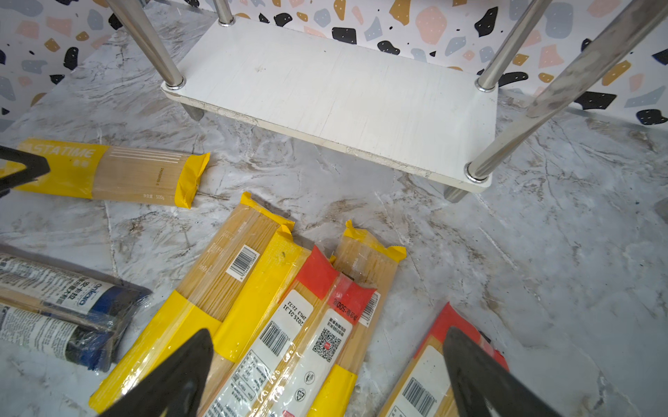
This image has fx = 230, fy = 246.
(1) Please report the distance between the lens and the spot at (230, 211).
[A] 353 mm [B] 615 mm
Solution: A
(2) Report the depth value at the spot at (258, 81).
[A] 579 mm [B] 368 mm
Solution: B
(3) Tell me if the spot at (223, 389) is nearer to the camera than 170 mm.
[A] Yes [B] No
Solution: B
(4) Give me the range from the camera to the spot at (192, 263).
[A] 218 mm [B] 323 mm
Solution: B
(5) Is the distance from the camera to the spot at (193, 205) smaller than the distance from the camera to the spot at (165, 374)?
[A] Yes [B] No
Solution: B
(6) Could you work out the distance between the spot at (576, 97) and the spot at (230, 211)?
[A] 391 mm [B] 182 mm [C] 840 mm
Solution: A
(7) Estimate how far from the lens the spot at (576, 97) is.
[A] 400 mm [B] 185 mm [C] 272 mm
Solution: B
